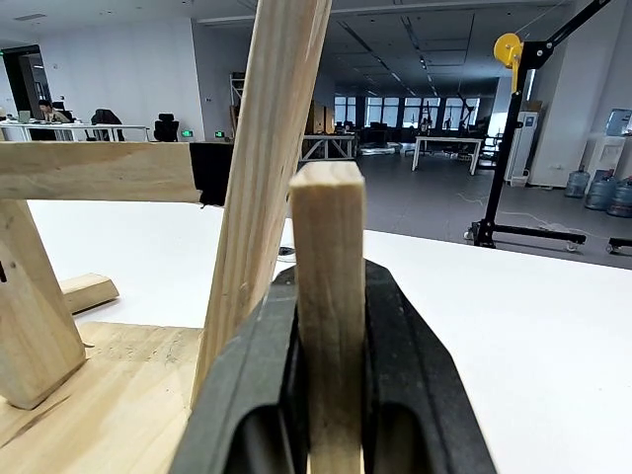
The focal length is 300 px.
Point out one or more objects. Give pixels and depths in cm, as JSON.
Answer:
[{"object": "short pale wooden bar", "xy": [328, 297], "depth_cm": 6.1}]

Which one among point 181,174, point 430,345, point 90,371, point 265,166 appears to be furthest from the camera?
point 90,371

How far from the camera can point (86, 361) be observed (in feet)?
0.575

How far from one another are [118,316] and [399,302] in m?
0.235

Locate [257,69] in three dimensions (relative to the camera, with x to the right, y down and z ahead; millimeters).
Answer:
(-20, -54, 88)

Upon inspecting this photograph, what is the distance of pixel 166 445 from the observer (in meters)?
0.130

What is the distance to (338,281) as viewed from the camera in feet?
0.198

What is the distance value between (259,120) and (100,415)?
0.157 meters

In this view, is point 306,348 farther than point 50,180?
No

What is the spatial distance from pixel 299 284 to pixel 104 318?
233 millimetres

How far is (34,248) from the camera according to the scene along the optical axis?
0.152 m

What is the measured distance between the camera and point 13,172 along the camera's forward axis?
128 millimetres

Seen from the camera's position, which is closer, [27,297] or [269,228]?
[269,228]

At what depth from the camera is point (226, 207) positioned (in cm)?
10.1

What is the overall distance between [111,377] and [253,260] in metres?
0.128

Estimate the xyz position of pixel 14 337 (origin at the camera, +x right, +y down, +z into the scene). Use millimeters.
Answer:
(-152, 41, 144)

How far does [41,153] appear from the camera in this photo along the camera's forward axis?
125 mm

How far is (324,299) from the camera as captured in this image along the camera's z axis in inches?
2.40
